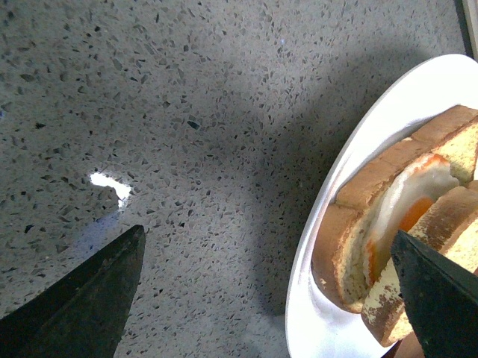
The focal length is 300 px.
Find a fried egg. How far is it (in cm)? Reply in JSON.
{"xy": [407, 205], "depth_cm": 17.4}
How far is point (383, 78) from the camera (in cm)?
17.7
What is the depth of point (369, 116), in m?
0.13
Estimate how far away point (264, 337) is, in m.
0.19
